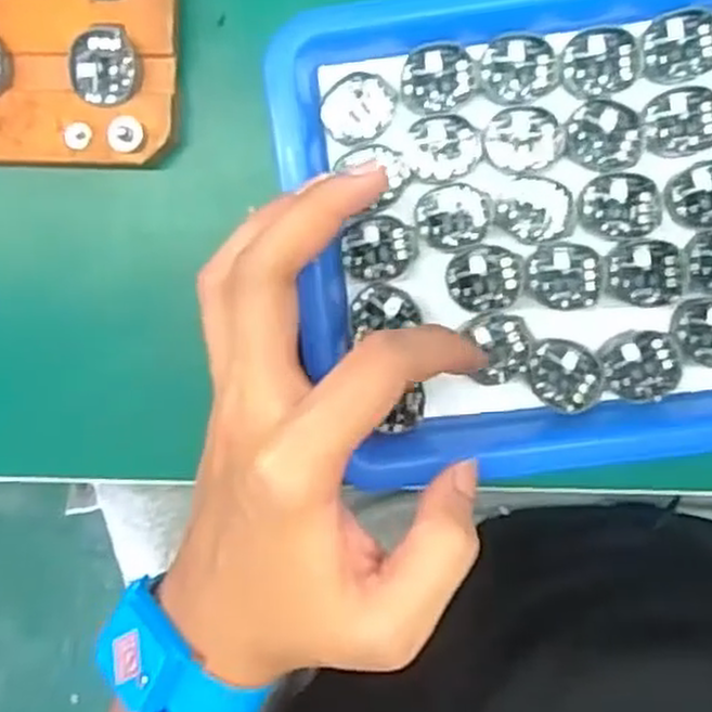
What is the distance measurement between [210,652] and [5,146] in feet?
0.638

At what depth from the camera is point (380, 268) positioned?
0.301m

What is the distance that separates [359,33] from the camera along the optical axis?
0.287 m

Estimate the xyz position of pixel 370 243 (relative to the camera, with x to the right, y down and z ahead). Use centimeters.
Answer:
(0.5, -4.3, 29.9)

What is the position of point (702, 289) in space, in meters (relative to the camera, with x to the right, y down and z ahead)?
(0.126, -0.025, 0.299)

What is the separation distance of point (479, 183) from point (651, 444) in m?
0.116

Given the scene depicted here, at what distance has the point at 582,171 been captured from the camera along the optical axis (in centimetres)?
29.5

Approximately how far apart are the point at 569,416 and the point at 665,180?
0.308 ft

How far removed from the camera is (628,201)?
0.970ft

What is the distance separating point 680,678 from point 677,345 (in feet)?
0.397

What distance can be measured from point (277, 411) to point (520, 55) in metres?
0.155

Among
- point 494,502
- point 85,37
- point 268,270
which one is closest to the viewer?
point 268,270

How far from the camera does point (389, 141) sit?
0.294 m

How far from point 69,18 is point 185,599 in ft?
0.697

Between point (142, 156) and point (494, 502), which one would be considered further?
point (494, 502)

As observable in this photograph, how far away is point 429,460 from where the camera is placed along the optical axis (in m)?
0.304

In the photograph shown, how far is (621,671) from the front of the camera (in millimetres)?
321

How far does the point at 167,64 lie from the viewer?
29.0 centimetres

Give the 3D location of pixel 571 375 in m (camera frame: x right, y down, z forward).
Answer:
(0.079, 0.006, 0.304)

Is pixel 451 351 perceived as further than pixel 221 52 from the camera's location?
No

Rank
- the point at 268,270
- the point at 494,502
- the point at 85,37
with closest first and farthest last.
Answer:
the point at 268,270 → the point at 85,37 → the point at 494,502

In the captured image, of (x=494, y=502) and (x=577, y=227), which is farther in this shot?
(x=494, y=502)

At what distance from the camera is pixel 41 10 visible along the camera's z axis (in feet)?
0.936
